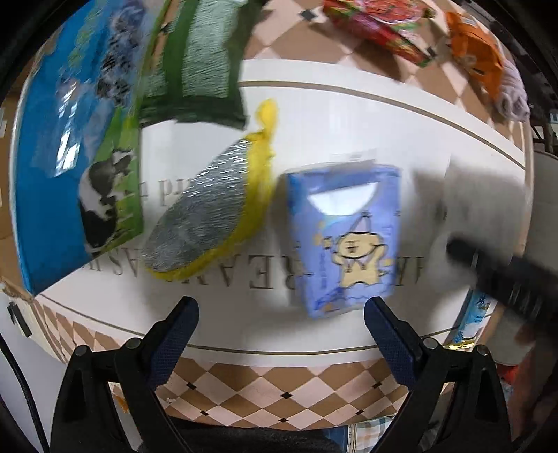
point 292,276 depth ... 15.9 cm
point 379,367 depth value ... 19.5 cm
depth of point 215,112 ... 12.2 cm
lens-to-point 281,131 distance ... 12.6 cm
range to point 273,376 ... 19.2 cm
